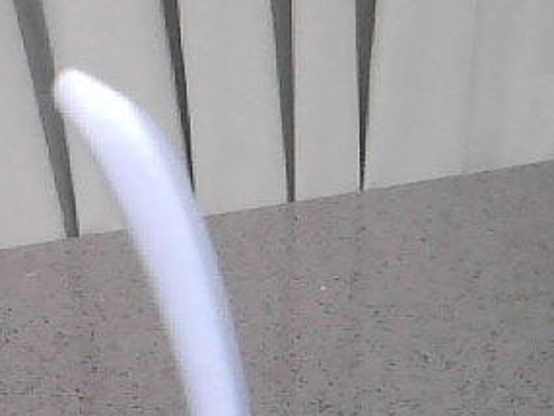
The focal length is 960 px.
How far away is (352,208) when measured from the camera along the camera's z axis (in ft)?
2.572

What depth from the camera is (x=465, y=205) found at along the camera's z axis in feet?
2.579

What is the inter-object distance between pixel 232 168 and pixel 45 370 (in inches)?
9.11

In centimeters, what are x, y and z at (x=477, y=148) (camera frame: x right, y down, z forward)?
(17.1, -5.0, 83.6)

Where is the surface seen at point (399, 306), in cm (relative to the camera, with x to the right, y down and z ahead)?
(8.5, 6.9, 67.0)

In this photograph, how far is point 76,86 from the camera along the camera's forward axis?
0.318ft

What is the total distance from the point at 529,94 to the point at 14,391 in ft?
1.589

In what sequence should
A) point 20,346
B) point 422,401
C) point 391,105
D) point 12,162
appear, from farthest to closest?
point 391,105 > point 12,162 > point 20,346 > point 422,401

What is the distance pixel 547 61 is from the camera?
803 millimetres

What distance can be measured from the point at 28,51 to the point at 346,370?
0.320 meters

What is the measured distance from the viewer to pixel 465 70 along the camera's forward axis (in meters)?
0.778

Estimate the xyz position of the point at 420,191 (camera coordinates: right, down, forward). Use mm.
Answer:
(119, -13, 806)

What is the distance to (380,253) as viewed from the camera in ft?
2.383

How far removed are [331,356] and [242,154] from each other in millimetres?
203

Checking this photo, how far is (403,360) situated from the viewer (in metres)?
0.620

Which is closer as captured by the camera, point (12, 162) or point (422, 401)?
point (422, 401)

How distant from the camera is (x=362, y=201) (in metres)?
0.793

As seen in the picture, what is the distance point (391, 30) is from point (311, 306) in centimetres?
22.1

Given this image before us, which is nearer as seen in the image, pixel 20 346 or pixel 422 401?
pixel 422 401

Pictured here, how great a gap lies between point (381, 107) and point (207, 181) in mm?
151

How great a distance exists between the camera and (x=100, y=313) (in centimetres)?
66.8

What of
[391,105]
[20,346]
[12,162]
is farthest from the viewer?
[391,105]

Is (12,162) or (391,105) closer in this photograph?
(12,162)
